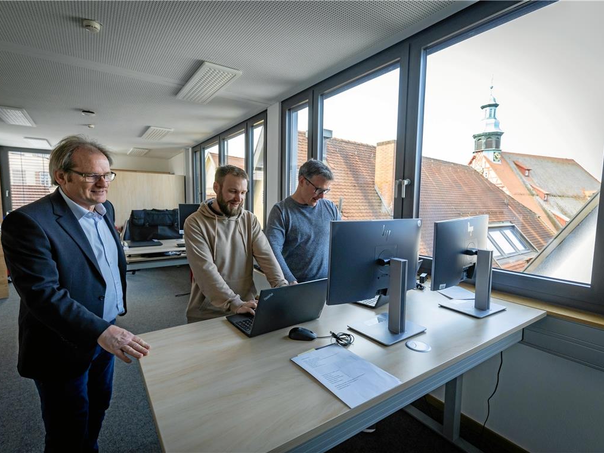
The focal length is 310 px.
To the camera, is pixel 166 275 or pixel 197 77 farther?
pixel 166 275

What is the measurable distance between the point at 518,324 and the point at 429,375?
0.70 metres

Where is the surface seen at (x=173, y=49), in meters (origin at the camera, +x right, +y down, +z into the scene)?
(-1.06, -1.45, 2.49)

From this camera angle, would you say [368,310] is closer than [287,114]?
Yes

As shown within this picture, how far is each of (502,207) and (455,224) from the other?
686mm

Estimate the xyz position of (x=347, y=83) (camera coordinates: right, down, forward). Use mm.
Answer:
(430, -1373, 2958)

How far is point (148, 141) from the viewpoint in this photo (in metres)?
6.36

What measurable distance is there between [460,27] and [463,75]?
31 centimetres

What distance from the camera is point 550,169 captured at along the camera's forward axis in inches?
69.8

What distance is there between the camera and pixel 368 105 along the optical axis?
9.30 ft

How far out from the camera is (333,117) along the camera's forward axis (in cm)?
321

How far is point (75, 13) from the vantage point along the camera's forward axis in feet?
6.49

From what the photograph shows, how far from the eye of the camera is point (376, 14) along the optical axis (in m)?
2.05

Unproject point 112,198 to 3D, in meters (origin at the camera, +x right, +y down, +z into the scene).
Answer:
(-4.17, -0.62, 6.66)

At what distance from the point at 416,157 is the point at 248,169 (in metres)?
2.97

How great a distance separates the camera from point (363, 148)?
2.90 meters

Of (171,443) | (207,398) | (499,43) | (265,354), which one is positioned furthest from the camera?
(499,43)

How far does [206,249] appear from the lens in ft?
5.25

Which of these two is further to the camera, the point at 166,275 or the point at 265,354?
the point at 166,275

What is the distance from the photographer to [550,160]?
1.77 metres

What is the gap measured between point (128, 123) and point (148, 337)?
4759 mm

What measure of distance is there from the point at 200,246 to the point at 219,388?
82cm

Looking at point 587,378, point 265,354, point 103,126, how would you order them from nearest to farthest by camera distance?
point 265,354 → point 587,378 → point 103,126
